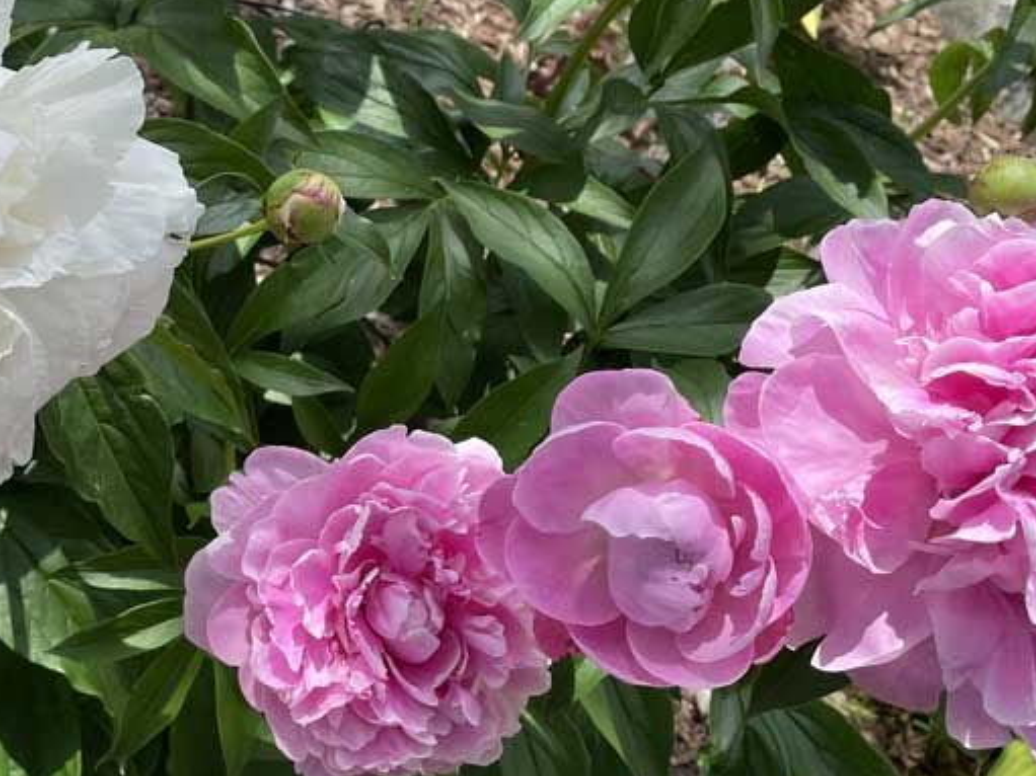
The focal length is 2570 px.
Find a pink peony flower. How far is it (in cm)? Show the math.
Location: (365, 608)
Endpoints: (268, 450), (463, 762)
Size in the image = √((463 - 268)² + (762 - 450)²) = 368 px
Physical size ≈ 10.2 cm
Depth = focal length · physical size / size in the image = 2570 · 10.2 / 368 = 71.2 cm
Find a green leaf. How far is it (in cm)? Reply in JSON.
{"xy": [29, 760], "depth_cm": 89.0}
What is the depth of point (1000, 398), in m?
0.66
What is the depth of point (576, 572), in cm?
66.8
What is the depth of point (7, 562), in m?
0.86
